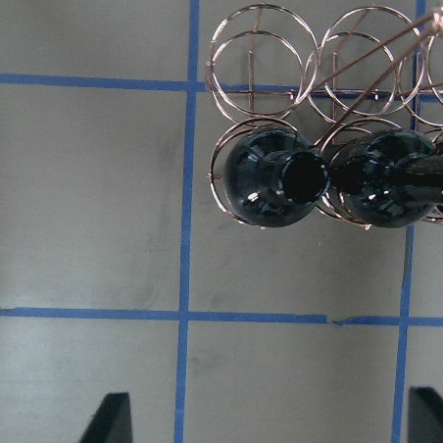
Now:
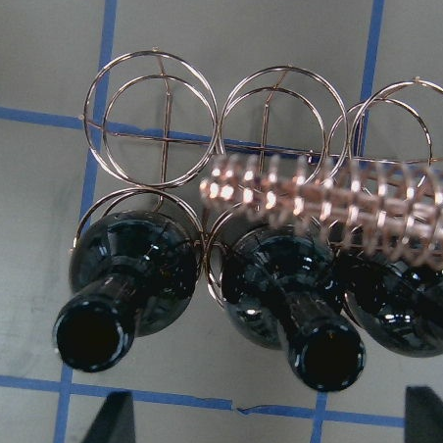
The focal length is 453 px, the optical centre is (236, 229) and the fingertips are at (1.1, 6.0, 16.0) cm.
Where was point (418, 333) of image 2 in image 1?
out of view
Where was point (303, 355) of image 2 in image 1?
out of view
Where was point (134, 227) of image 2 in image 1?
[269, 137]
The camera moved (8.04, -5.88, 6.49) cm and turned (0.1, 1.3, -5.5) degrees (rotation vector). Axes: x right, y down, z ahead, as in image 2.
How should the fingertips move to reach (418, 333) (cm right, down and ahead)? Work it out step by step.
In image 1: out of view, so can't triangulate
Estimated depth ≈ 24.8 cm
Right of the camera = (x − centre x) × depth / focal length = (418 − 236) × 24.8 / 453 = 10.0 cm
Down from the camera = (y − centre y) × depth / focal length = (333 − 229) × 24.8 / 453 = 5.7 cm
From the fingertips = (right, down, depth) − fingertips = (10.0, 5.7, 24.8) − (1.1, 6.0, 16.0) = (8.9, -0.3, 8.8) cm
Would closing now pinch that exact spot? no
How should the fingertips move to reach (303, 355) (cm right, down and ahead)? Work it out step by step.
In image 1: out of view, so can't triangulate
Estimated depth ≈ 16.4 cm
Right of the camera = (x − centre x) × depth / focal length = (303 − 236) × 16.4 / 453 = 2.4 cm
Down from the camera = (y − centre y) × depth / focal length = (355 − 229) × 16.4 / 453 = 4.6 cm
From the fingertips = (right, down, depth) − fingertips = (2.4, 4.6, 16.4) − (1.1, 6.0, 16.0) = (1.3, -1.4, 0.4) cm
Would closing now pinch that exact spot? maybe
